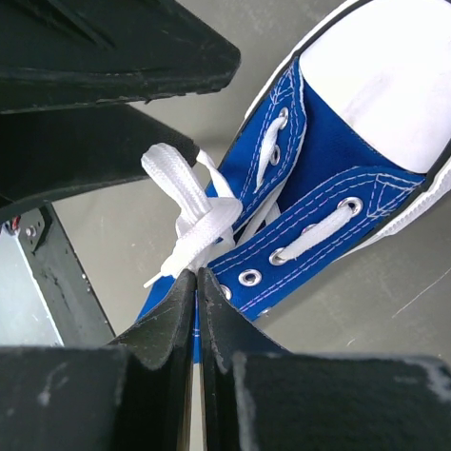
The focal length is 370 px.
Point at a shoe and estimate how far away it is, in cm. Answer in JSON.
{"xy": [372, 118], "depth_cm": 13.3}
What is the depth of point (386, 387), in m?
0.032
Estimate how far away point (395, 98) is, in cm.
12.7
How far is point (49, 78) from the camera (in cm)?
8.5
